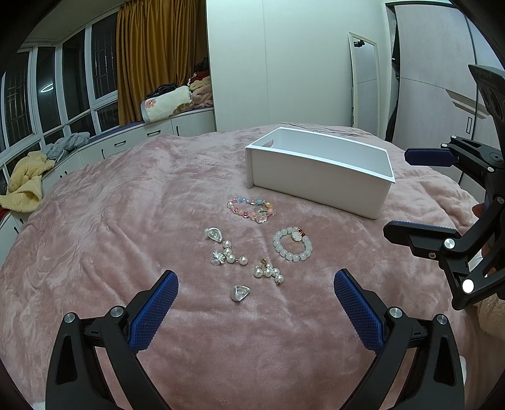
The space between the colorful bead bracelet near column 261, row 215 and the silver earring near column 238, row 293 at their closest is 134 millimetres.
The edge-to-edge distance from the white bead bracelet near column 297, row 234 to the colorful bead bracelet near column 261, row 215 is 37 millimetres.
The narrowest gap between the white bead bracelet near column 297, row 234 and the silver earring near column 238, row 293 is 77 millimetres.
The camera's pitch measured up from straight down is 55 deg.
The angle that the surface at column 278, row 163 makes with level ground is 79 deg.
